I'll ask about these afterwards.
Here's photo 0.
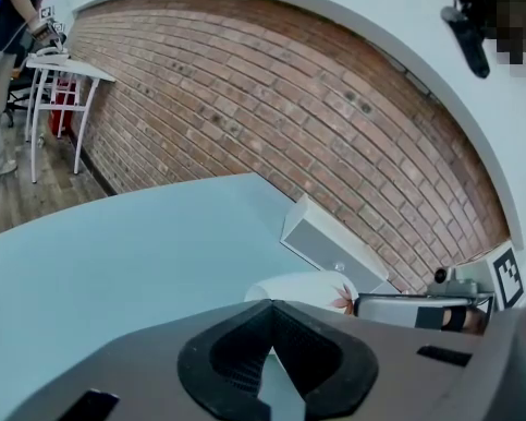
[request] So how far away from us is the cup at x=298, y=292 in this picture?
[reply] 12.6 cm.
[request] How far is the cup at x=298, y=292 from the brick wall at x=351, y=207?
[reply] 53.5 cm.
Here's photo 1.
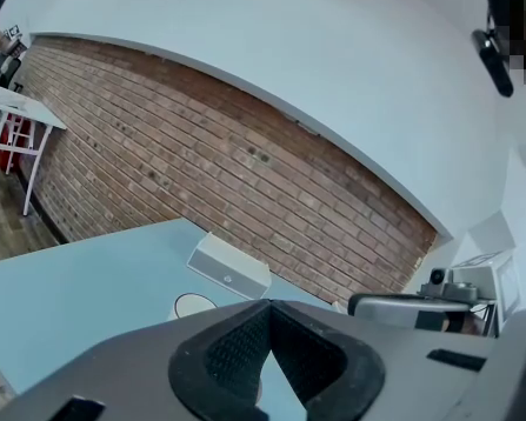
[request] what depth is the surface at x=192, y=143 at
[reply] 78.8 cm.
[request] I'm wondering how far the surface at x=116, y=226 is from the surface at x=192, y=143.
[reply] 61.8 cm.
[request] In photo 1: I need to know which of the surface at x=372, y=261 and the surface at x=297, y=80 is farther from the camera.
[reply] The surface at x=372, y=261.
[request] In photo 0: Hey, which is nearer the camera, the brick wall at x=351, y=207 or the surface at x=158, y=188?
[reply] The surface at x=158, y=188.
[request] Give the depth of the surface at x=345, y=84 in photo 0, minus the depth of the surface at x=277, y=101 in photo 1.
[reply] -21.5 cm.
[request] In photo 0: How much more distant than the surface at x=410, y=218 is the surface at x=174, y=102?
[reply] 14.5 cm.
